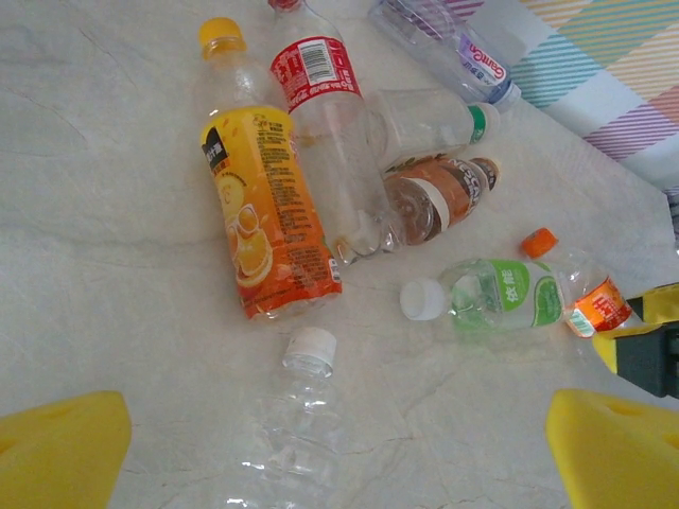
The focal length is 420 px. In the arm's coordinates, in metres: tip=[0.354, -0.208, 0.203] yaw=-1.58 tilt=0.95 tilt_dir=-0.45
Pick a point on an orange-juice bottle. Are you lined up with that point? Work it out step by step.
Orange-juice bottle: pixel (260, 202)
Going straight down, the gripper lands at: (173, 418)
Error right in the image ≈ 0.023 m
Error up in the image ≈ 0.117 m
Image right, in the arm's axes = (cos(yaw), sin(yaw)) = (cos(-1.58), sin(-1.58)) = (-0.009, -1.000)
Image up, in the arm's axes = (-sin(yaw), cos(yaw)) = (1.000, -0.009)
Move = error right · image right + error up · image up = 0.023 · (-0.009, -1.000) + 0.117 · (1.000, -0.009) = (0.117, -0.024) m
New position = tip + move = (0.354, -0.208) + (0.117, -0.024) = (0.471, -0.232) m
Length of the move = √(0.117² + (-0.024)²) = 0.119 m
Lined up (within 0.02 m)? 0.119 ≥ 0.02, so no
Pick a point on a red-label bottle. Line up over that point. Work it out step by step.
Red-label bottle: pixel (329, 138)
Going straight down, the gripper lands at: (173, 418)
Error right in the image ≈ 0.070 m
Error up in the image ≈ 0.181 m
Image right, in the arm's axes = (cos(yaw), sin(yaw)) = (cos(-1.58), sin(-1.58)) = (-0.009, -1.000)
Image up, in the arm's axes = (-sin(yaw), cos(yaw)) = (1.000, -0.009)
Move = error right · image right + error up · image up = 0.070 · (-0.009, -1.000) + 0.181 · (1.000, -0.009) = (0.180, -0.072) m
New position = tip + move = (0.354, -0.208) + (0.180, -0.072) = (0.534, -0.280) m
Length of the move = √(0.180² + (-0.072)²) = 0.194 m
Lined up to begin with (within 0.02 m)? 0.194 ≥ 0.02, so no
